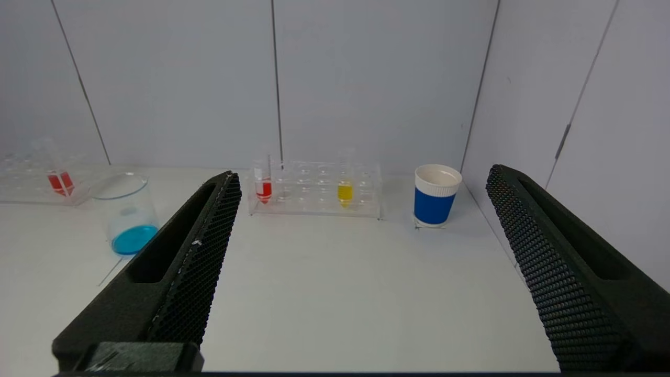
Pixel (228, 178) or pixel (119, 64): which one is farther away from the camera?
It's pixel (119, 64).

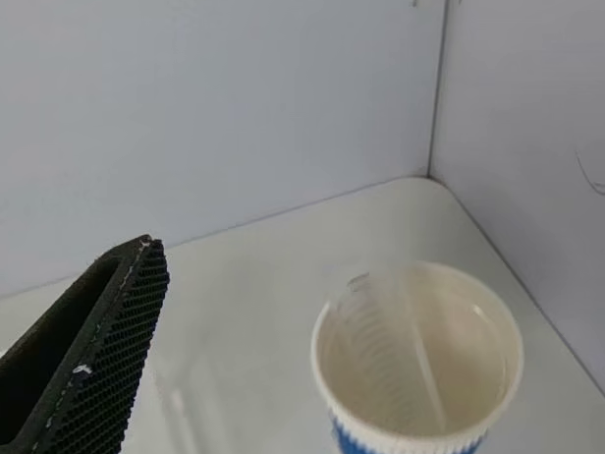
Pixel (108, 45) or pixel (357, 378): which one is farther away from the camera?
It's pixel (108, 45).

